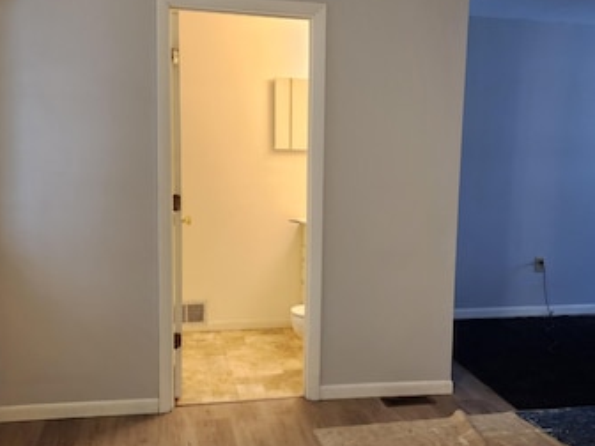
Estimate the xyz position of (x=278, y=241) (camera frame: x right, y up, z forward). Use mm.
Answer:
(-130, -140, 5438)

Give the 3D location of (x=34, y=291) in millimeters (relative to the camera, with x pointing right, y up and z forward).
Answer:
(-1266, -334, 3662)

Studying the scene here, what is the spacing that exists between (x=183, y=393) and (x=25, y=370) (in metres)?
0.83

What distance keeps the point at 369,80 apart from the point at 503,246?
106 inches

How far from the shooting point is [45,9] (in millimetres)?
3527

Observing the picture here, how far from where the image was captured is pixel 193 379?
170 inches

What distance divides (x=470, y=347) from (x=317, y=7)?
260cm

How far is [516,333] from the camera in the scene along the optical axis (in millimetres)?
5433

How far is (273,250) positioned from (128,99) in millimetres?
2066

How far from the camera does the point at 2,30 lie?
3506 mm

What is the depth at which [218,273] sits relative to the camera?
536cm

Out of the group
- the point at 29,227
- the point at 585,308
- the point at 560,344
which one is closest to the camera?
the point at 29,227

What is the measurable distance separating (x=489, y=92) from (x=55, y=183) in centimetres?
353

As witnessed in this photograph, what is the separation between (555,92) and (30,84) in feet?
13.3

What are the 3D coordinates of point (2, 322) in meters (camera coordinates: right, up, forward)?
(-1.42, -0.49, 3.66)

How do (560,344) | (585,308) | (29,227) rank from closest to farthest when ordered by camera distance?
(29,227) < (560,344) < (585,308)

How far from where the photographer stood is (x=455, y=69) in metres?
3.86

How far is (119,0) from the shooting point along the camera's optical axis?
3577 mm

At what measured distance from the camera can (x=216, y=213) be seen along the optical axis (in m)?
5.30

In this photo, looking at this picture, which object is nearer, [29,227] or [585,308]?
[29,227]

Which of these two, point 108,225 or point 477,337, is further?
point 477,337

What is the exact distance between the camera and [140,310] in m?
3.76

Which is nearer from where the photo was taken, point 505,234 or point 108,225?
point 108,225
